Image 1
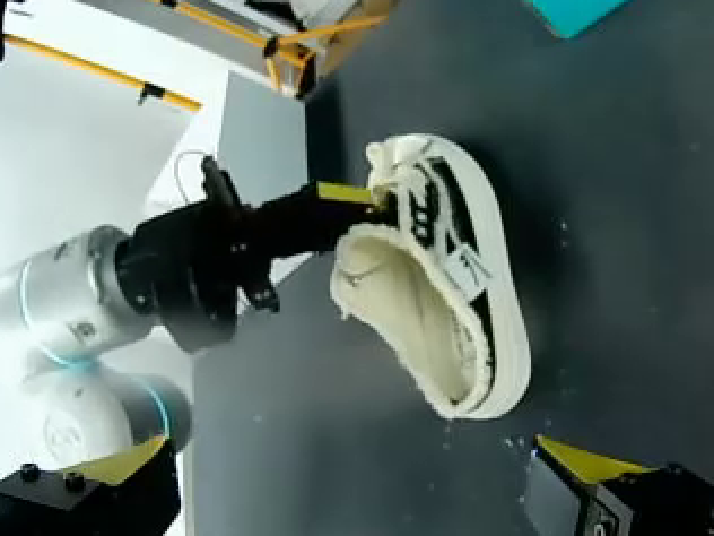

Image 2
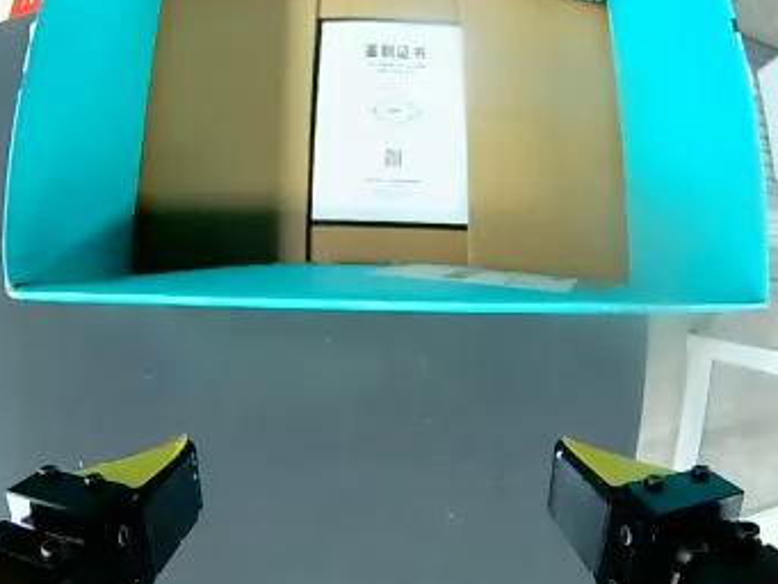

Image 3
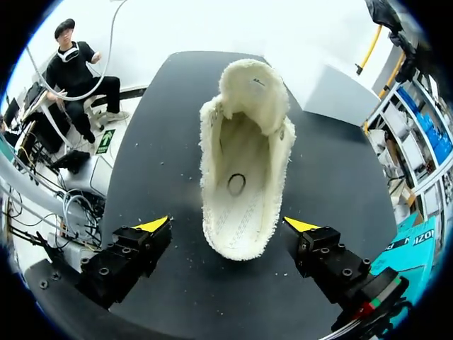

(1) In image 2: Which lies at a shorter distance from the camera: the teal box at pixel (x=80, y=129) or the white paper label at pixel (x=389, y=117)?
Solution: Measured from the camera, the closer of the teal box at pixel (x=80, y=129) and the white paper label at pixel (x=389, y=117) is the teal box.
